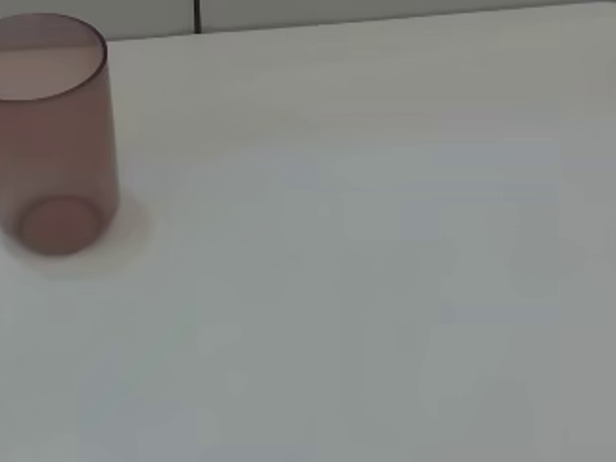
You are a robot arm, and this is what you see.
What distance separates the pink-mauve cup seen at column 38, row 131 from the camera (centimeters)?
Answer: It's 49.2 cm away.
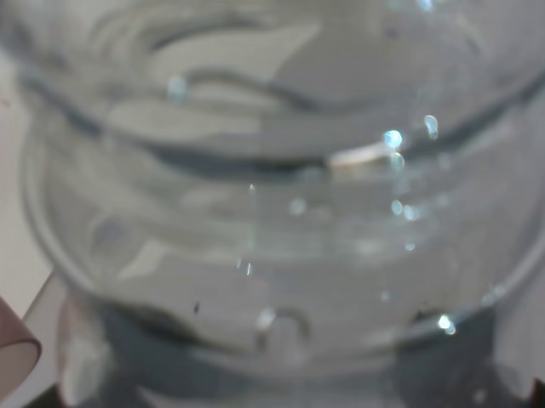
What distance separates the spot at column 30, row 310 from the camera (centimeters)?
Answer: It's 40.2 cm away.
